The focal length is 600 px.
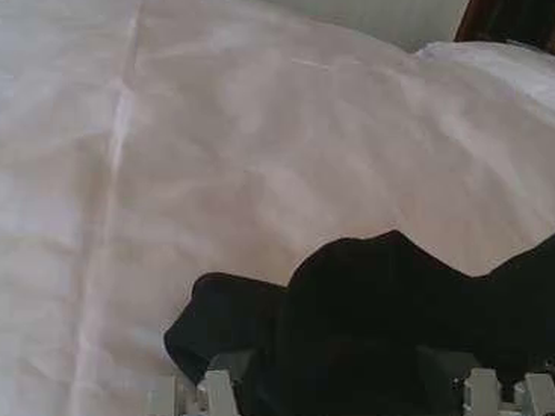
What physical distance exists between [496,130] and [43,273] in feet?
2.03

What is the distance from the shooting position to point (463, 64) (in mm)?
1375

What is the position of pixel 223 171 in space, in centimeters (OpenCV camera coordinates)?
(-3.9, -2.6, 43.5)

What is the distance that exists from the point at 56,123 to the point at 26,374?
24.6 cm

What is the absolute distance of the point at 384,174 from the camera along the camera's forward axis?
1.710 ft

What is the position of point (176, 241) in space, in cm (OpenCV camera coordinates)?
(-5.4, 1.8, 32.2)

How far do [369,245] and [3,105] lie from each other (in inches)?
12.37

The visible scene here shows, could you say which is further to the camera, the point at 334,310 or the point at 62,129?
the point at 62,129

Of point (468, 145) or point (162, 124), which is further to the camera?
point (468, 145)

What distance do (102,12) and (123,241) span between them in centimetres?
49.7

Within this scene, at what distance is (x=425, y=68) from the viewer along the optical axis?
3.572 feet

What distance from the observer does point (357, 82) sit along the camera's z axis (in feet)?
2.60

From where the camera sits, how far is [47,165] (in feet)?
1.18

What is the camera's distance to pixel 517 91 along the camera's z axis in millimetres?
1155

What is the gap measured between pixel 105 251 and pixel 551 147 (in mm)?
638

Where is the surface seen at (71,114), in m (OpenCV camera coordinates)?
(-0.149, -0.068, 0.443)

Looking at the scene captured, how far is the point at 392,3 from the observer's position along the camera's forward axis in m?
3.25

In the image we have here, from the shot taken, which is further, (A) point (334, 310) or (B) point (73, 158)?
(B) point (73, 158)

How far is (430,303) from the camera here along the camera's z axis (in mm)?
253

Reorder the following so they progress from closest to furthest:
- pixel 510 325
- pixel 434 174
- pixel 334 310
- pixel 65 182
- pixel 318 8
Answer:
1. pixel 334 310
2. pixel 510 325
3. pixel 65 182
4. pixel 434 174
5. pixel 318 8

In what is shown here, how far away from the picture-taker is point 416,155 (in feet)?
1.95

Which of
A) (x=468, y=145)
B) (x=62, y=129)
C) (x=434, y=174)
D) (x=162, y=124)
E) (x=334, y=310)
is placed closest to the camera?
(x=334, y=310)

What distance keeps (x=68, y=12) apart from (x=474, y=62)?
0.99 metres
